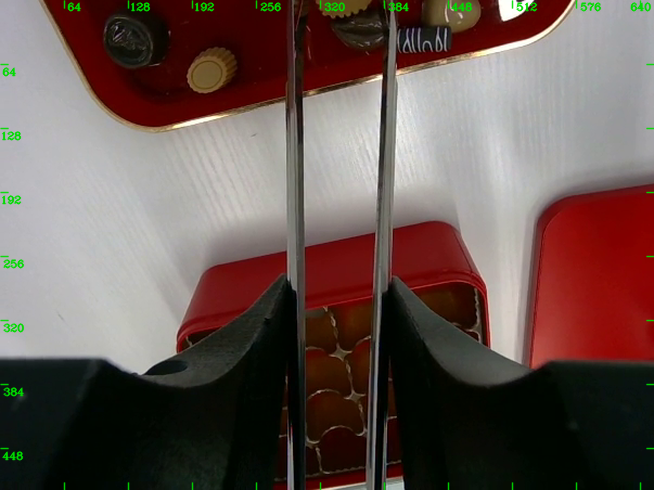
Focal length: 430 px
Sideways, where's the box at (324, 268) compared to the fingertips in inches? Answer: left 0.4 in
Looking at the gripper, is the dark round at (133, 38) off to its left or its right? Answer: left
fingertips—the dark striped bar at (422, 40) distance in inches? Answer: roughly 5.0 in
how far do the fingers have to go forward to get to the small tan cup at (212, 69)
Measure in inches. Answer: roughly 4.3 in
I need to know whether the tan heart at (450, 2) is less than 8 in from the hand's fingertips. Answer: yes
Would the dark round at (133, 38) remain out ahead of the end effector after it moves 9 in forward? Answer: no
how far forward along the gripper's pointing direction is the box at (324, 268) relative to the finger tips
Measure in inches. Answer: roughly 2.6 in
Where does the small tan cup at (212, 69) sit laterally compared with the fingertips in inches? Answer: left 2.4 in
